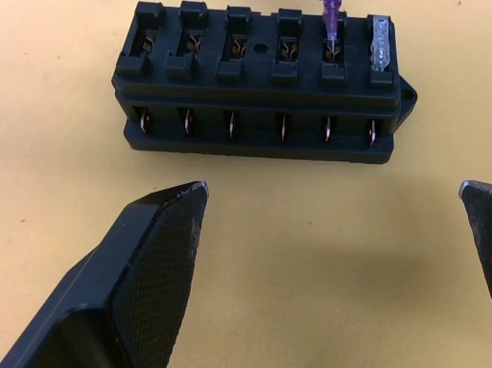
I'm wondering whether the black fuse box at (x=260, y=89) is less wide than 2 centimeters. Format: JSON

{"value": false}

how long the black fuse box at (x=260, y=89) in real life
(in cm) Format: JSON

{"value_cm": 10.0}

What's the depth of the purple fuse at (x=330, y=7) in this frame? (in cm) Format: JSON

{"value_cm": 10.9}

